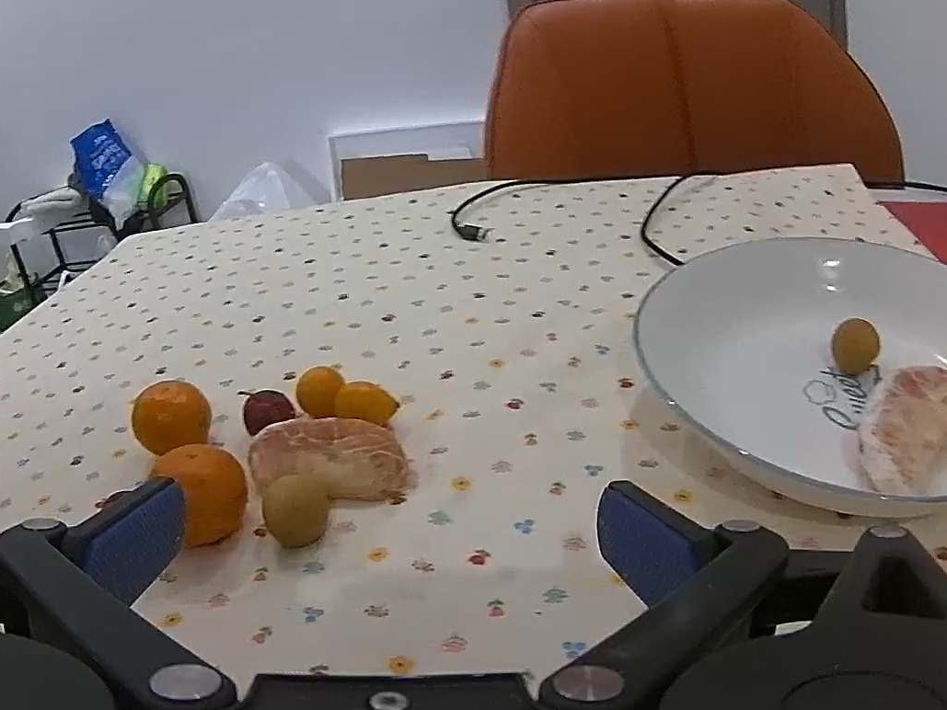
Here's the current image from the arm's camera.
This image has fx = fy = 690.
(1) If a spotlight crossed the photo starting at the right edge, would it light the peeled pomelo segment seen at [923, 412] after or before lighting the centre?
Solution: before
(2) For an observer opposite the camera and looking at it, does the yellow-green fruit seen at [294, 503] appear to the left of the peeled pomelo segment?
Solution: no
